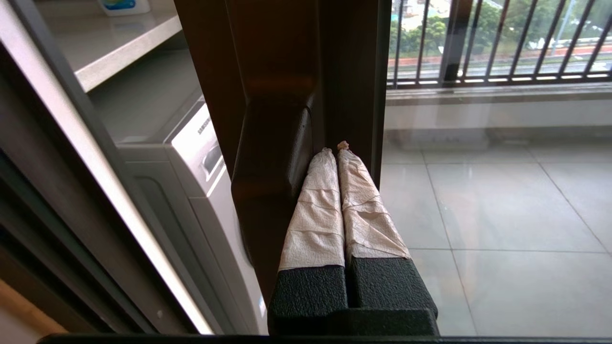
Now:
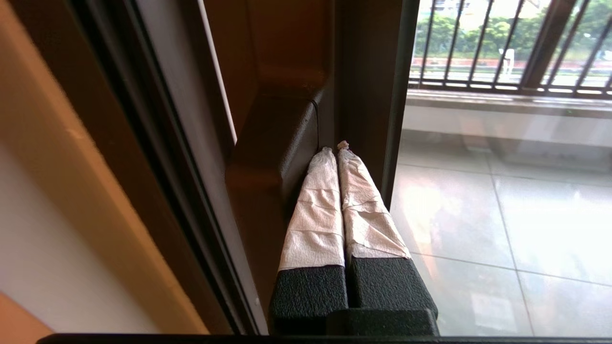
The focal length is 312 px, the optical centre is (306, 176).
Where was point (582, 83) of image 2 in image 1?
[490, 72]
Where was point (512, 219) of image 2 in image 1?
[446, 202]
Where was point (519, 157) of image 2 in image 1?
[448, 145]
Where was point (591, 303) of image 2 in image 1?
[515, 268]
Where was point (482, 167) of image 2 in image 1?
[416, 158]
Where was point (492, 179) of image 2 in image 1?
[426, 168]
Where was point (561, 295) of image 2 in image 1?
[490, 266]
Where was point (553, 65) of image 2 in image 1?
[464, 59]
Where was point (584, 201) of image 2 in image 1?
[505, 178]
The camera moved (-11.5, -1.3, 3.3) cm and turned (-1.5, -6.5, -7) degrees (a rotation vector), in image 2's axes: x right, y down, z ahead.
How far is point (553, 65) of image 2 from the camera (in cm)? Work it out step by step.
Match in image 1: (464, 59)
Lens distortion: small
Corrected for the turn = (464, 59) rotated by (1.5, 6.5, 7) degrees = (528, 65)
Shift in x = 528 - 553 = -25 px
Pixels from centre = 528 - 306 = 222 px
Depth = (focal length · move right - pixels from centre · move ahead) / shift = (312 · (-11.5) - 222 · 3.3) / (-25) = (-3588 - 732.6) / (-25) = -4320.6 / (-25) = 172.8 cm
